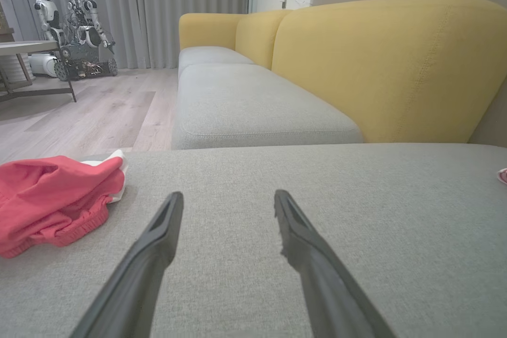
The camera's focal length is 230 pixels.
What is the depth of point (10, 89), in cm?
206.0
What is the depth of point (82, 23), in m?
2.668
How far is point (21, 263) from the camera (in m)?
0.234
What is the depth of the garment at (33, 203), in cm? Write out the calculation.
Real size ~ 9.0 cm
Endpoints: (27, 160), (40, 243)
Size in pixels = sqrt((40 - 27)**2 + (243 - 160)**2) = 84 px
Distance from the camera = focal length * real size / size in pixels = 230 * 9.0 / 84 = 24.6 cm
